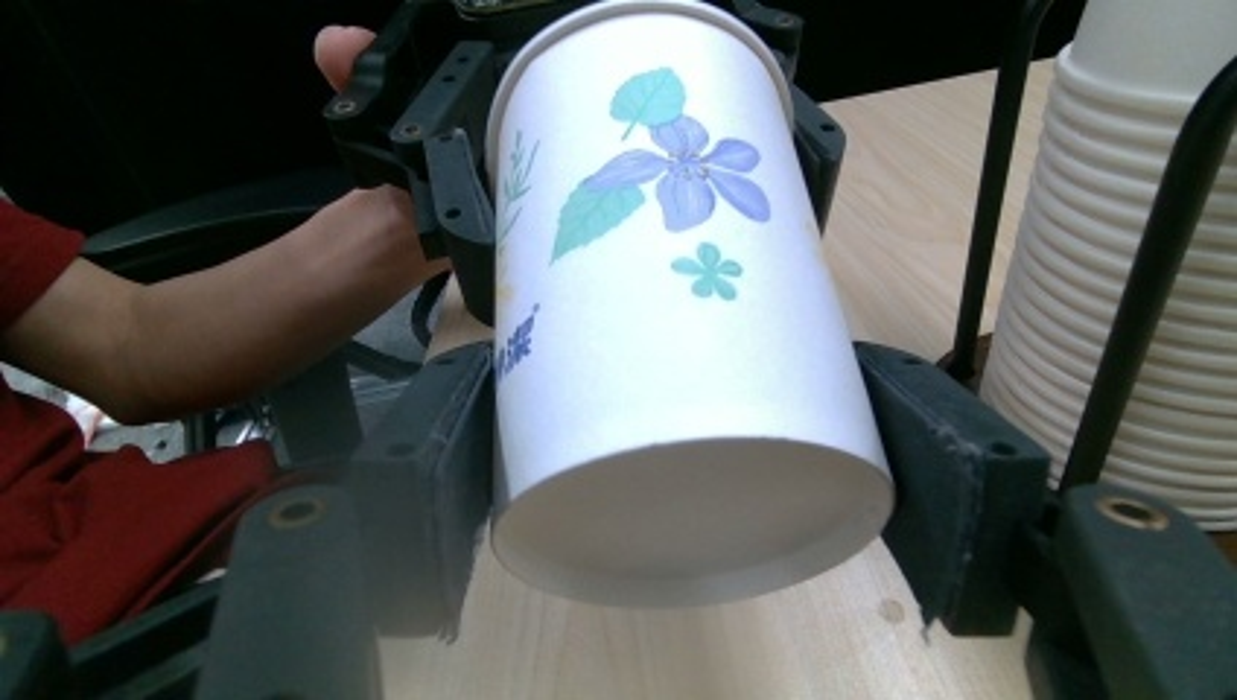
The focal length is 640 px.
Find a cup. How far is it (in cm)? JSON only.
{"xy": [692, 473], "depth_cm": 6.3}
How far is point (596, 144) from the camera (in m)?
0.08
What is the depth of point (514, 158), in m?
0.09
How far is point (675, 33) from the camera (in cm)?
9.2
